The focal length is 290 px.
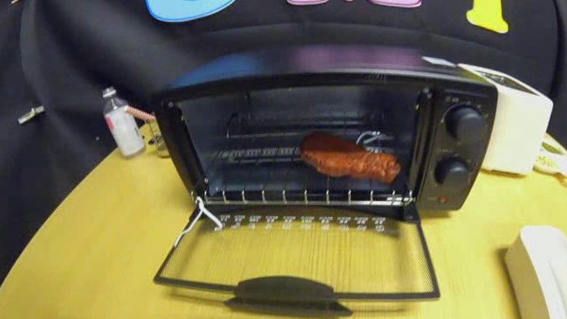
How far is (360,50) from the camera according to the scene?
34.2cm

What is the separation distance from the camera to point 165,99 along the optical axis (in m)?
0.269

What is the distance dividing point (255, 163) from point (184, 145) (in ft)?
0.403

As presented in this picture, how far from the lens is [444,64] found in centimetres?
26.5

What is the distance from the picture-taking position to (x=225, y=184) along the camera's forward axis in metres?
0.380

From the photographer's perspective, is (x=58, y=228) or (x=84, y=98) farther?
(x=84, y=98)

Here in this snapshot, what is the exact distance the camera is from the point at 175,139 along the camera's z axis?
296 mm

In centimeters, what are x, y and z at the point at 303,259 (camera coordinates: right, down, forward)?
(2.0, 11.7, 27.7)

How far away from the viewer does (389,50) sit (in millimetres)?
336

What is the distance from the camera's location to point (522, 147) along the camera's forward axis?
329mm

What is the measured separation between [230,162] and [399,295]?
0.300 meters

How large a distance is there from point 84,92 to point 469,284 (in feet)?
3.467

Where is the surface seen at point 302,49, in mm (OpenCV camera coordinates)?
(24, -182, 377)

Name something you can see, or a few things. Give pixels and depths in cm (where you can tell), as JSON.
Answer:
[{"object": "table", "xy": [78, 304], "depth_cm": 24.6}, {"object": "toaster oven", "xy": [331, 134]}]

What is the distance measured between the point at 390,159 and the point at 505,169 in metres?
0.259

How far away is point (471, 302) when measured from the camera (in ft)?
0.637

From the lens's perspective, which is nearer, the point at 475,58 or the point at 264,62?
the point at 264,62
